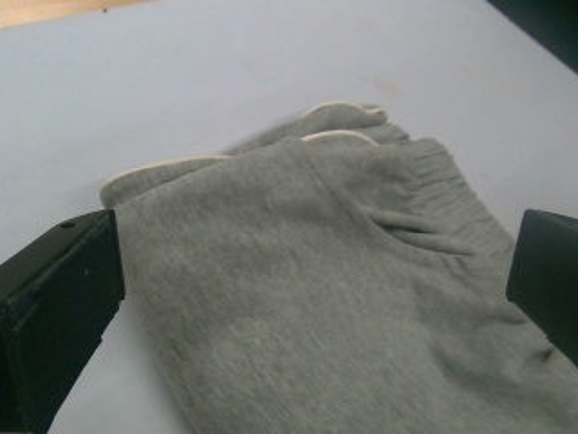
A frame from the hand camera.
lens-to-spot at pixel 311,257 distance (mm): 170
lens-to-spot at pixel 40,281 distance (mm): 61
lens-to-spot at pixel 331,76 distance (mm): 287
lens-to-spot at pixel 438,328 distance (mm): 184
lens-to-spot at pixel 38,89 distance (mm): 204
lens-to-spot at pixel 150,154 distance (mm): 205
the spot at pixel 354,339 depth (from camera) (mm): 165
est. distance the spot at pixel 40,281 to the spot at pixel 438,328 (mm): 169
